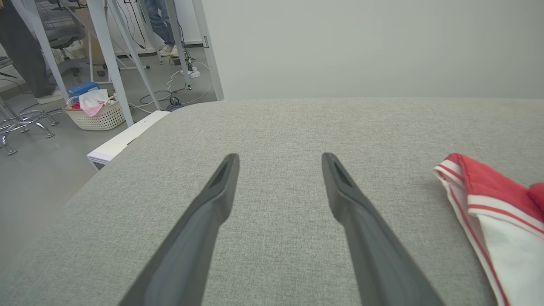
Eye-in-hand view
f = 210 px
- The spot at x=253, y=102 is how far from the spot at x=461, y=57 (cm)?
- About 58.6 cm.
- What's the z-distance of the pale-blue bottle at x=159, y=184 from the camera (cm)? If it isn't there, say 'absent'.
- absent
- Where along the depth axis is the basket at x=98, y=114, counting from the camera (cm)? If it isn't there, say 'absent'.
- About 111.0 cm.
